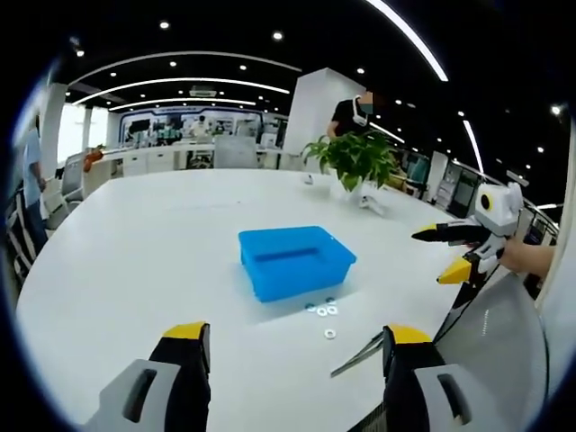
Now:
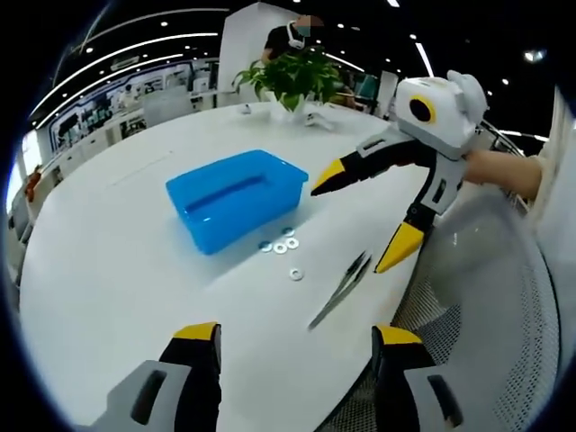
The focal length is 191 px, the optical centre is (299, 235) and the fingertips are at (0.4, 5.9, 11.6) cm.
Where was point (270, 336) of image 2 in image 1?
[297, 375]
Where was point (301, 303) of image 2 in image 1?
[328, 357]
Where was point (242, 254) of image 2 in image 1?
[290, 309]
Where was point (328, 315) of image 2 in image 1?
[349, 370]
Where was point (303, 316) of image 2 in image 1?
[327, 366]
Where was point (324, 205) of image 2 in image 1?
[365, 284]
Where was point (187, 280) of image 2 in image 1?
[239, 316]
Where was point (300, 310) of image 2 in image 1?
[325, 362]
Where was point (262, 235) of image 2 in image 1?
[309, 298]
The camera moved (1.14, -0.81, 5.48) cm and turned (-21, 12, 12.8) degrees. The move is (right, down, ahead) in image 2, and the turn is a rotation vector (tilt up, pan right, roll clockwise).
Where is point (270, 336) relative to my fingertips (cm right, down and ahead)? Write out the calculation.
Match in image 1: (297, 375)
Lens distortion: too large to triangulate
Estimated depth ≈ 15.3 cm
Right of the camera ≈ -2.6 cm
Down from the camera ≈ 9.1 cm
Offset = (right, down, depth) - fingertips = (-2.6, 9.1, 15.3) - (0.4, 5.9, 11.6) = (-3.0, 3.2, 3.7) cm
Would the fingertips close on that exact spot? no
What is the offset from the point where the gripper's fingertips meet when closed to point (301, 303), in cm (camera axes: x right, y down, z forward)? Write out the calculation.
Match in image 1: (328, 357)
Lens distortion: too large to triangulate
Estimated depth ≈ 18.0 cm
Right of the camera ≈ 0.3 cm
Down from the camera ≈ 6.8 cm
Offset = (right, down, depth) - fingertips = (0.3, 6.8, 18.0) - (0.4, 5.9, 11.6) = (-0.1, 0.9, 6.4) cm
Would the fingertips close on that exact spot? no
